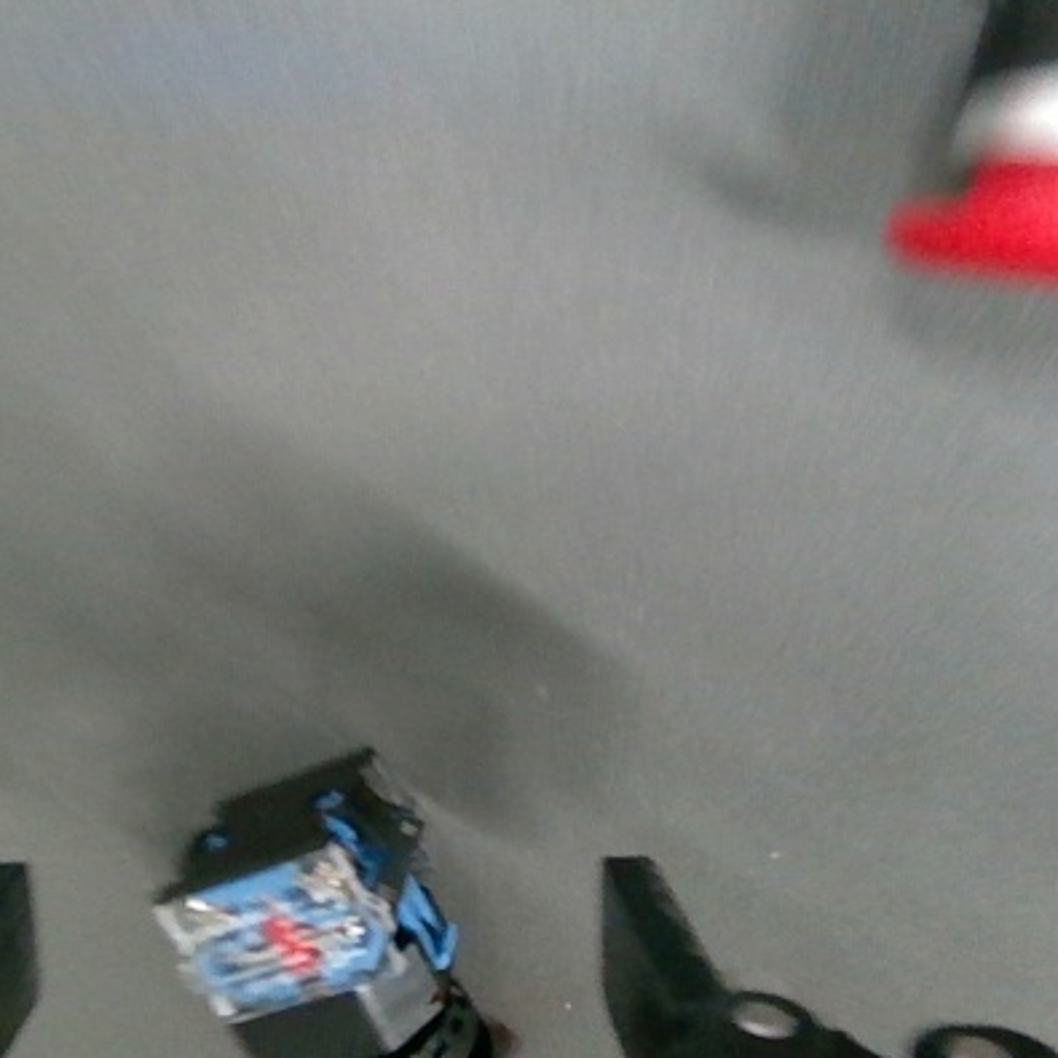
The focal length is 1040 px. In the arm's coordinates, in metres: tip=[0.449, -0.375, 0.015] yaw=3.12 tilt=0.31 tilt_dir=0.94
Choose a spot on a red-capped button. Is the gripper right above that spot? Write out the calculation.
Red-capped button: pixel (304, 925)
Spot straight below the gripper: (320, 934)
Offset right in the picture ≈ -0.001 m
Offset up in the picture ≈ 0.008 m
Picture right, in the arm's axes = (cos(yaw), sin(yaw)) = (cos(3.12), sin(3.12)) = (-1.000, 0.022)
Picture up, in the arm's axes = (-sin(yaw), cos(yaw)) = (-0.022, -1.000)
Move = offset right × picture right + offset up × picture up = -0.001 × (-1.000, 0.022) + 0.008 × (-0.022, -1.000) = (0.001, -0.008) m
Goal = tip + move = (0.449, -0.375) + (0.001, -0.008) = (0.450, -0.383) m
Length of the move = √(0.001² + (-0.008)²) = 0.008 m
Lined up (within 0.02 m)? 0.008 < 0.02, so yes
